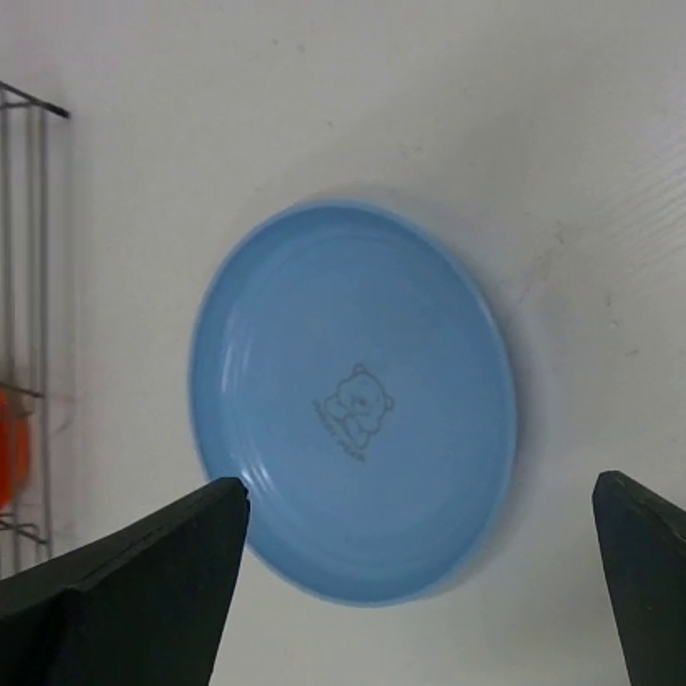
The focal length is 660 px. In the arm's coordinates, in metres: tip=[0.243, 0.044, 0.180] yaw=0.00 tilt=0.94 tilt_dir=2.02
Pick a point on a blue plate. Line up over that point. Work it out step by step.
Blue plate: pixel (352, 396)
Spot straight below the gripper: (613, 429)
Error right in the image ≈ -0.128 m
Error up in the image ≈ 0.013 m
Image right, in the arm's axes = (cos(yaw), sin(yaw)) = (cos(0.00), sin(0.00)) = (1.000, 0.000)
Image up, in the arm's axes = (-sin(yaw), cos(yaw)) = (0.000, 1.000)
Move = error right × image right + error up × image up = -0.128 × (1.000, 0.000) + 0.013 × (0.000, 1.000) = (-0.128, 0.013) m
New position = tip + move = (0.243, 0.044) + (-0.128, 0.013) = (0.115, 0.057) m
Length of the move = √((-0.128)² + 0.013²) = 0.129 m
Lined up before moving (within 0.02 m)? 0.129 ≥ 0.02, so no
